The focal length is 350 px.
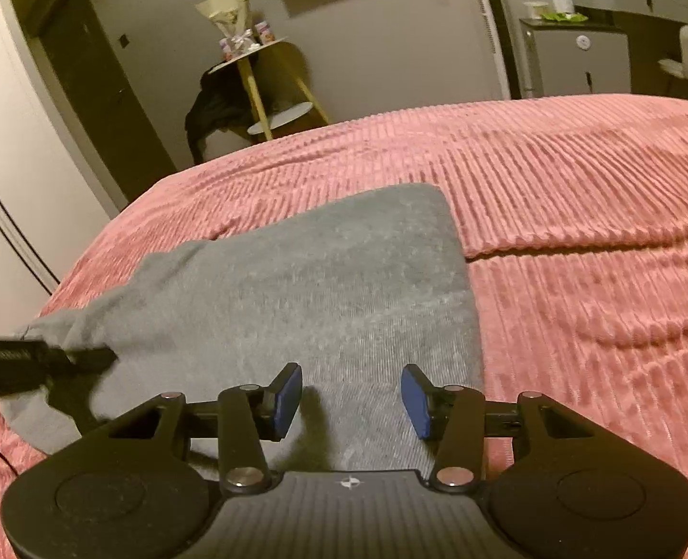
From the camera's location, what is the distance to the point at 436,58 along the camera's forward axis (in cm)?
156.8

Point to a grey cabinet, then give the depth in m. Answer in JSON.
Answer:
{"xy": [578, 60], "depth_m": 0.945}

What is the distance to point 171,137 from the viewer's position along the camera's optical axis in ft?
7.861

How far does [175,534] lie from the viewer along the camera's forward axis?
1.54 inches

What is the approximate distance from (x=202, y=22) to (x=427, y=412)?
2437mm

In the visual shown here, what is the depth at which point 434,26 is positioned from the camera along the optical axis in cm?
144.1

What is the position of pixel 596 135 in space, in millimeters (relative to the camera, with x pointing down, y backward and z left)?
(-184, -341, -317)

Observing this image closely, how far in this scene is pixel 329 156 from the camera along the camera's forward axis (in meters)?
0.530

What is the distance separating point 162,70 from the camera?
1963 mm

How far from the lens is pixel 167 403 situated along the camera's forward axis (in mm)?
80

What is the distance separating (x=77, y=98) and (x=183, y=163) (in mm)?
1095

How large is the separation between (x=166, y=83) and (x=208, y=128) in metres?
0.736

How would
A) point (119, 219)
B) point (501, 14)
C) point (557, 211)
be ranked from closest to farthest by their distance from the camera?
1. point (557, 211)
2. point (119, 219)
3. point (501, 14)

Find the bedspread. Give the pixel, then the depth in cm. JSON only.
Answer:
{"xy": [585, 234], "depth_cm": 23.8}

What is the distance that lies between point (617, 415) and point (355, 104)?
2.063m

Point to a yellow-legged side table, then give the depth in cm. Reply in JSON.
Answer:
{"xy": [283, 118], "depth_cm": 181.6}

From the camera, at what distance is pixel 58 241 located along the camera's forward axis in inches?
48.04

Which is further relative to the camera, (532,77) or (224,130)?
(224,130)

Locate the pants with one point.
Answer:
[308,289]

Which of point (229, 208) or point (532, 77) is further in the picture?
point (532, 77)

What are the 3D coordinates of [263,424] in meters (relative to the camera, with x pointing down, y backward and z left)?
(0.041, -0.094, 0.023)
